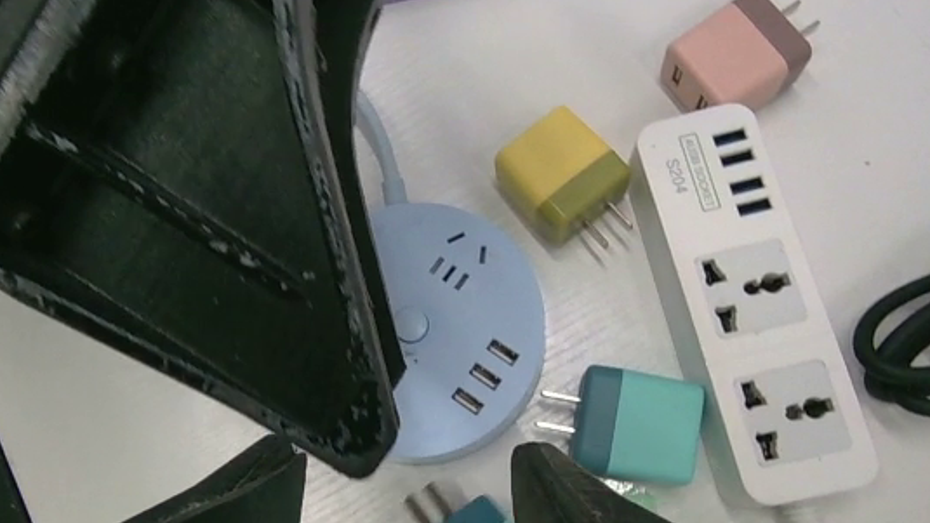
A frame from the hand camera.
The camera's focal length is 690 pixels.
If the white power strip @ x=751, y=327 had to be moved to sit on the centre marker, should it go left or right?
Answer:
Left
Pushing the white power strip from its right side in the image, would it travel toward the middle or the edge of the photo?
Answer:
The middle
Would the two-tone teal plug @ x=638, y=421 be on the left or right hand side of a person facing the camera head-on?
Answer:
Left
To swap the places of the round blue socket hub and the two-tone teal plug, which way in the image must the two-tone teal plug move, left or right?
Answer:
Left
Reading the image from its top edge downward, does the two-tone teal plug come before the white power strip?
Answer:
No
